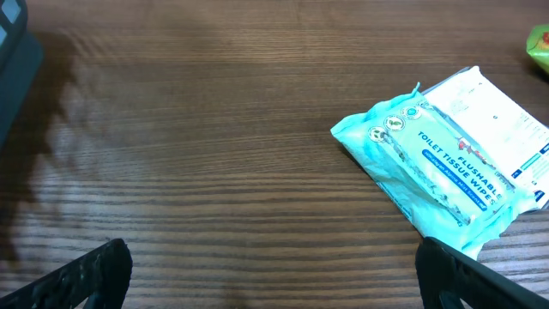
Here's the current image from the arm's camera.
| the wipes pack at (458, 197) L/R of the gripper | right |
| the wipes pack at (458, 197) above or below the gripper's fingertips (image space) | above |
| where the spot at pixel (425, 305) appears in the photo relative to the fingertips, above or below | below |
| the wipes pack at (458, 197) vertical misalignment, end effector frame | down 2.9 cm |
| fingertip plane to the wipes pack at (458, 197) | 7.5 cm |
